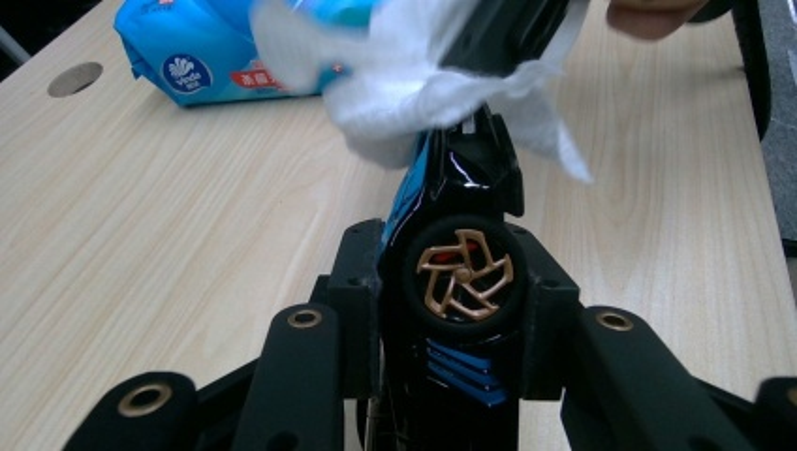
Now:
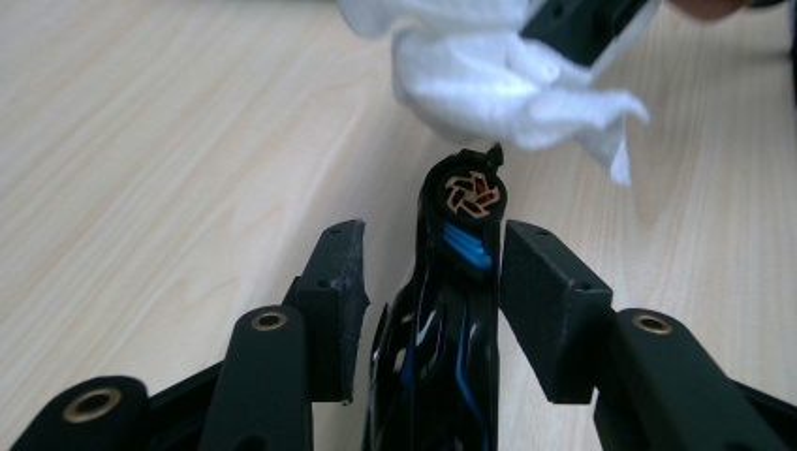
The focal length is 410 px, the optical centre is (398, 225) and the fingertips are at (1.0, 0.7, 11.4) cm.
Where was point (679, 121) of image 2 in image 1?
[642, 143]
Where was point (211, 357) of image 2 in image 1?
out of view
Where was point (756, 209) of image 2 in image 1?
[726, 213]
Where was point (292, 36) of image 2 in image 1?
[259, 139]
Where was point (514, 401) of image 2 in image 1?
out of view
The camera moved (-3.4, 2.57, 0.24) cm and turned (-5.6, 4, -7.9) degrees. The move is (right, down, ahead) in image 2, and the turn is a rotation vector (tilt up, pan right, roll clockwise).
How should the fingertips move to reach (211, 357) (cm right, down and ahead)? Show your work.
Match in image 1: out of view, so can't triangulate
Depth ≈ 16.5 cm
Right of the camera = (x - centre x) × depth / focal length = (211 - 398) × 16.5 / 410 = -7.5 cm
Down from the camera = (y - centre y) × depth / focal length = (357 - 225) × 16.5 / 410 = 5.3 cm
Offset = (right, down, depth) - fingertips = (-7.5, 5.3, 16.5) - (1.0, 0.7, 11.4) = (-8.5, 4.6, 5.1) cm
Between the fingers? no
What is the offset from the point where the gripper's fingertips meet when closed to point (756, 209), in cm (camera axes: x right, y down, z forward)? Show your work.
Match in image 1: (726, 213)
Lens distortion: small
Without the rotation = (726, 213) rotated by (5.6, -4, 7.9) degrees = (684, 216)
Disparity in x = 684 - 756 = -72 px
Pixels from centre = 684 - 398 = 286 px
Depth = (focal length × move right - pixels from centre × move ahead) / disparity = (410 × (-3.4) - 286 × 0.24) / (-72) = (-1394 - 68.64) / (-72) = -1462.64 / (-72) = 20.3 cm
Right of the camera ≈ 18.0 cm
Down from the camera ≈ -0.8 cm
Offset = (right, down, depth) - fingertips = (18.0, -0.8, 20.3) - (1.0, 0.7, 11.4) = (17.0, -1.5, 8.9) cm
Between the fingers? no
